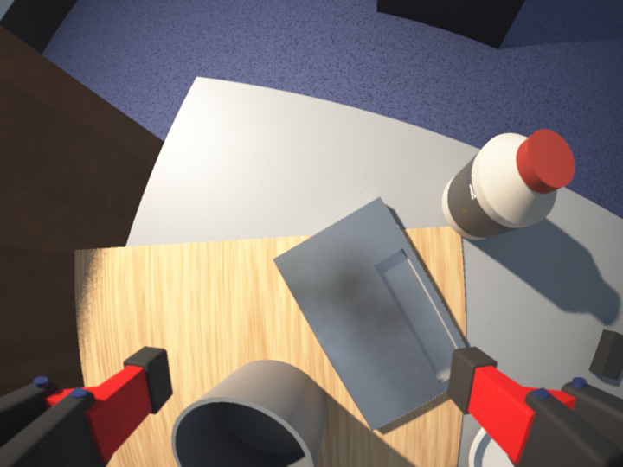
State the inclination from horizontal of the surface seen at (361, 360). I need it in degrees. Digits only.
0
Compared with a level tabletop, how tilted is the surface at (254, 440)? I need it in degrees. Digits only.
0
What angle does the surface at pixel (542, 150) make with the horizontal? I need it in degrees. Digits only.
0
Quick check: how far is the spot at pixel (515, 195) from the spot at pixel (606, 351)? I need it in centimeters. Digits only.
20.9
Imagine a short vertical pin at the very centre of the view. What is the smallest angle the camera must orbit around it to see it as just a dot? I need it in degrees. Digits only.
10
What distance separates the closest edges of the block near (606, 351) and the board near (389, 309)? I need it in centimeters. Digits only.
13.4
